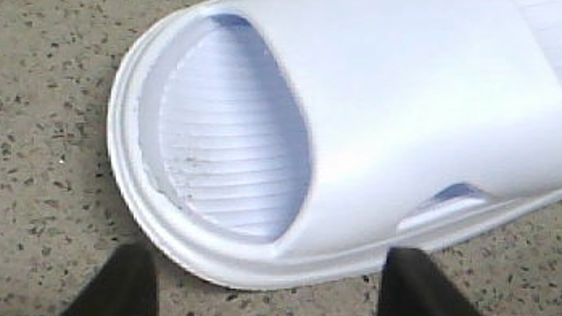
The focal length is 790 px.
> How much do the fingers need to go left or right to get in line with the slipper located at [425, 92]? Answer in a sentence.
My estimate is 44 mm right.
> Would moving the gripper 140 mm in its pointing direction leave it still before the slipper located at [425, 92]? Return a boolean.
false
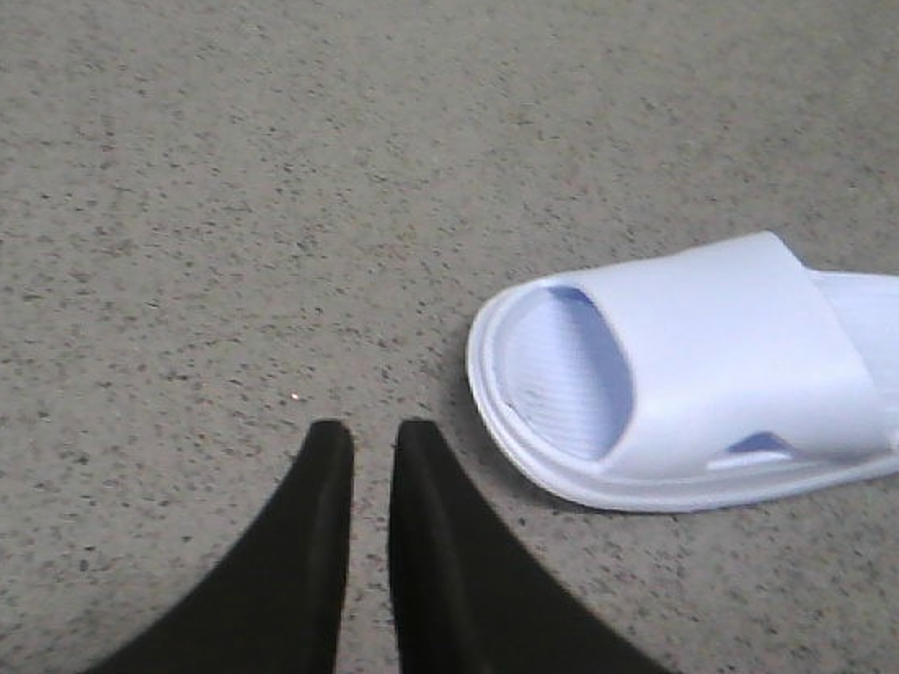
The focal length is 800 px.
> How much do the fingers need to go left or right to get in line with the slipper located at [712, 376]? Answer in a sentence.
My estimate is 111 mm right.
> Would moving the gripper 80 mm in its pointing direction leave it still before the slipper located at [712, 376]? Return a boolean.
true
